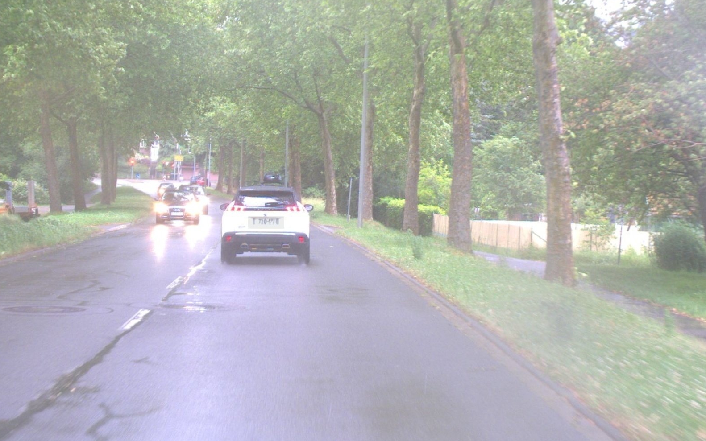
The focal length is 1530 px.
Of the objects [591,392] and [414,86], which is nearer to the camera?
[591,392]

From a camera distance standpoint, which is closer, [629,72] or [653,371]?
[653,371]

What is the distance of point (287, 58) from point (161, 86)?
32.0 ft

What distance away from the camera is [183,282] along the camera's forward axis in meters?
23.7

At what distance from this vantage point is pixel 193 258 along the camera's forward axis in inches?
1142

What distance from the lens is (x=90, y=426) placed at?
392 inches

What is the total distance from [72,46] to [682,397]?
114ft

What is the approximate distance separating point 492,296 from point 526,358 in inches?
231

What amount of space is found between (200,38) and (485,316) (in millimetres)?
51510

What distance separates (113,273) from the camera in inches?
1040

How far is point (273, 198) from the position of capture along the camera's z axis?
95.8 ft

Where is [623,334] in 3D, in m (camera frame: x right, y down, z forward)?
(2.83, 1.18, 16.04)

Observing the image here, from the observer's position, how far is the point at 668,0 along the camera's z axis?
37.9 meters

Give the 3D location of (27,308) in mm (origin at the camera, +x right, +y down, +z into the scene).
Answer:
(-3909, 1049, 18361)

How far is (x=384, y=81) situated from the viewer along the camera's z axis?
6207 centimetres

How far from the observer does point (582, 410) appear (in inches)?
435

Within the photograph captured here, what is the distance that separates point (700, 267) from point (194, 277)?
32.9 m

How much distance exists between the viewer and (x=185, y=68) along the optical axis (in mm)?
69251

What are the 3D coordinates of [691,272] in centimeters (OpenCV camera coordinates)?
(1200, 183, 5448)

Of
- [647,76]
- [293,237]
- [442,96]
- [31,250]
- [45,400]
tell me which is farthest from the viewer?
[442,96]

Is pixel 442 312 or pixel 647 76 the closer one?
pixel 442 312

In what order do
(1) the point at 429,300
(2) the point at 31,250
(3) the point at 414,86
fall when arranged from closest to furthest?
1. (1) the point at 429,300
2. (2) the point at 31,250
3. (3) the point at 414,86

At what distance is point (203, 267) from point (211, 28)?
39133 mm
